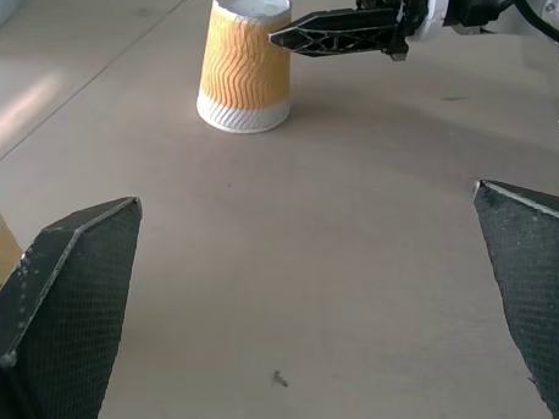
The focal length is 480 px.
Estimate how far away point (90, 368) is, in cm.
7.3
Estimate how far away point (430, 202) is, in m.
0.314
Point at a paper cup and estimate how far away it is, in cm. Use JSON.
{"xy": [245, 72], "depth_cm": 31.4}
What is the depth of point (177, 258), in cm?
26.0
